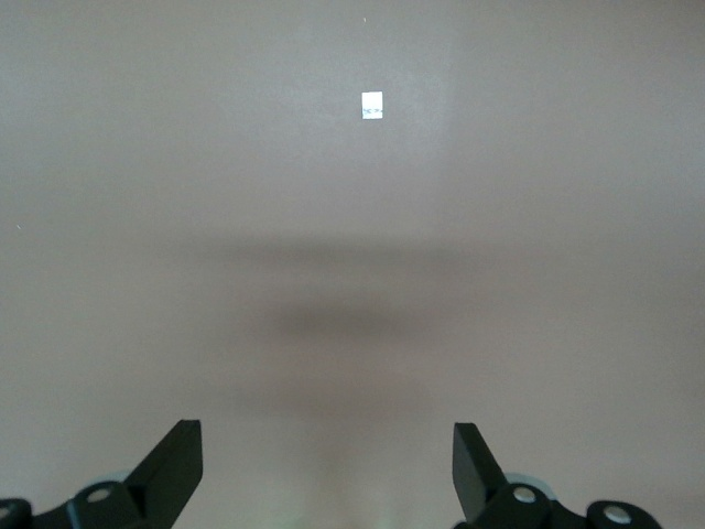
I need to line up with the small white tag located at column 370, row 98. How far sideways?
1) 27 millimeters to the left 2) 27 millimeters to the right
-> 2
